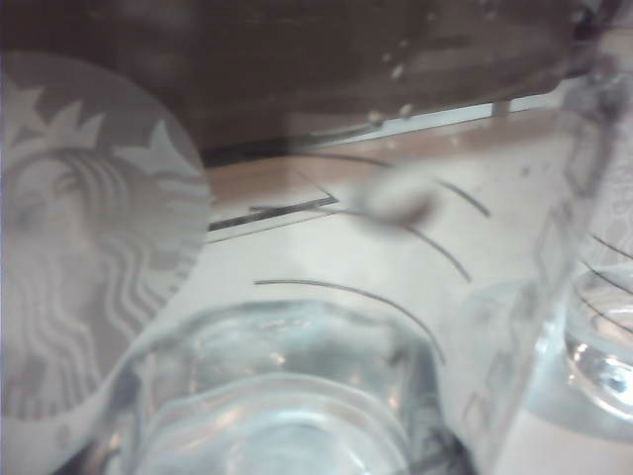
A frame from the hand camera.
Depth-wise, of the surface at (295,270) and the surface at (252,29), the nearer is the surface at (295,270).
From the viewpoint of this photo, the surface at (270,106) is 42.9 centimeters away.
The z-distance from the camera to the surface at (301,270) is 27.9 centimeters.
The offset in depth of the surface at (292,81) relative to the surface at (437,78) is -8.4 centimeters.
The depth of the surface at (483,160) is 45.5 centimeters.
